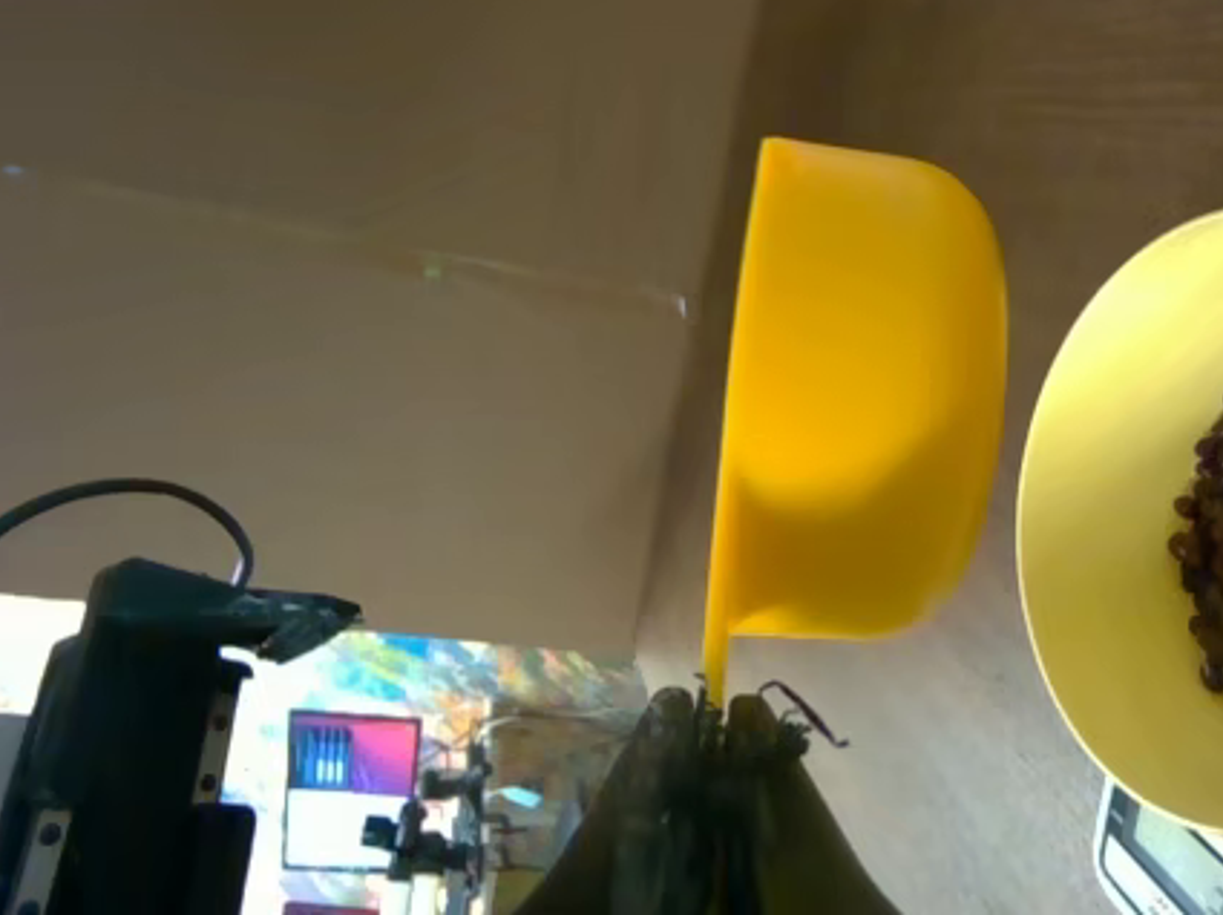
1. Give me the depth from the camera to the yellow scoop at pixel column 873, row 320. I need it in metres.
approximately 0.096 m
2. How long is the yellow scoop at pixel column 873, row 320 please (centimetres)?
approximately 5.4 cm
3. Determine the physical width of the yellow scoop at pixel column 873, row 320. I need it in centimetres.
approximately 2.9 cm
